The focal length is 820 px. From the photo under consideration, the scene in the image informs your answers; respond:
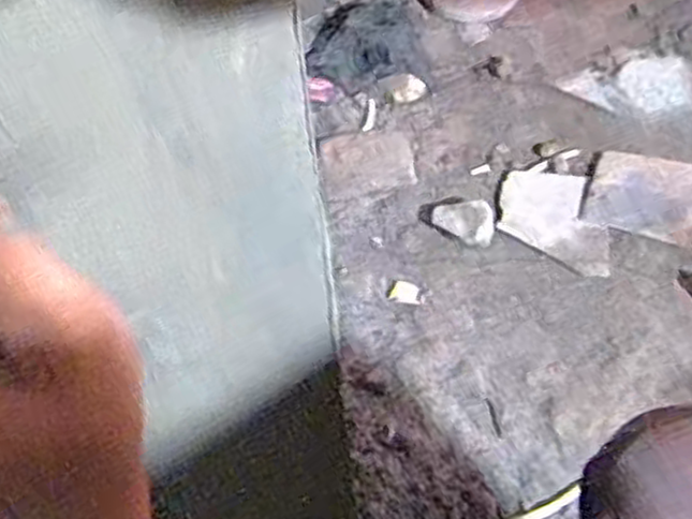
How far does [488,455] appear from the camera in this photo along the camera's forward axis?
883 mm

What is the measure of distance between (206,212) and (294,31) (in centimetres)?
8.5

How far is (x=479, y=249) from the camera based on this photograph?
1070 millimetres

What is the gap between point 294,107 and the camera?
28.4 centimetres

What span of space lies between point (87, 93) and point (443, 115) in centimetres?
100.3

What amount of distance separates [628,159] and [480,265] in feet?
0.889

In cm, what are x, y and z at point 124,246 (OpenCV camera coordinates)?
(-8.6, -0.5, 31.6)

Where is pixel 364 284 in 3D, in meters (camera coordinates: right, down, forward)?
(0.023, 0.032, 1.051)

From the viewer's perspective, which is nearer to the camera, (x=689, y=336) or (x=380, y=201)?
(x=689, y=336)

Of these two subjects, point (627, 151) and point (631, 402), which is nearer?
point (631, 402)

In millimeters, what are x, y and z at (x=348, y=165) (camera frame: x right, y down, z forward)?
(3, -132, 1160)

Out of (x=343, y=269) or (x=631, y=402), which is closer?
(x=631, y=402)

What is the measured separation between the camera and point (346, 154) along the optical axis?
45.99 inches

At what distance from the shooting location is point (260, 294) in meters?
0.357

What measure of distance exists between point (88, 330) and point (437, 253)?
88.9cm

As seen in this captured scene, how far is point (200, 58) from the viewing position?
0.852 feet

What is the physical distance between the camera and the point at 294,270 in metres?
0.349

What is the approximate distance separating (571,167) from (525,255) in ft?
0.566

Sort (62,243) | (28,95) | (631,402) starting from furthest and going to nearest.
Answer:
(631,402) > (62,243) > (28,95)

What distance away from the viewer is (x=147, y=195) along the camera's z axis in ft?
0.979

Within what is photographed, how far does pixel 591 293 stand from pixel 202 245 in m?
0.768

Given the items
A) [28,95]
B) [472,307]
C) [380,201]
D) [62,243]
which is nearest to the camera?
[28,95]

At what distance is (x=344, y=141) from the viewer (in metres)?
1.179
